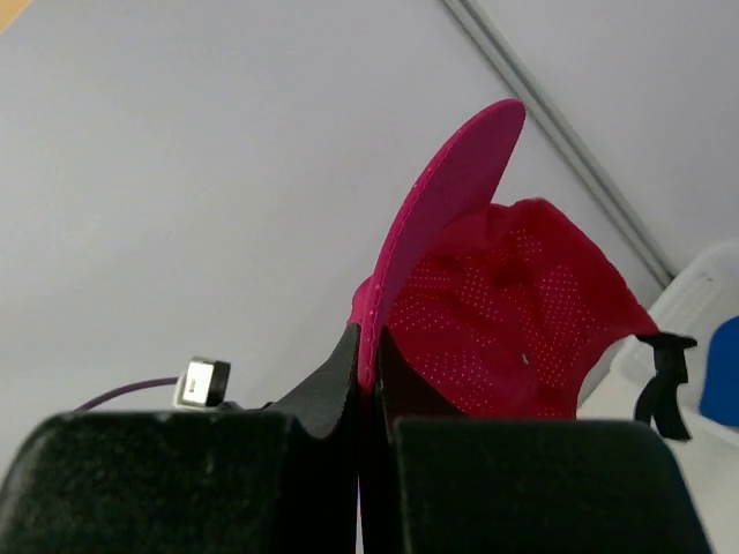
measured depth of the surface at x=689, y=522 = 1.2 inches.
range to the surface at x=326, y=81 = 23.3 inches.
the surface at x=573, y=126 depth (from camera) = 26.7 inches.
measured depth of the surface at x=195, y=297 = 23.6 inches.
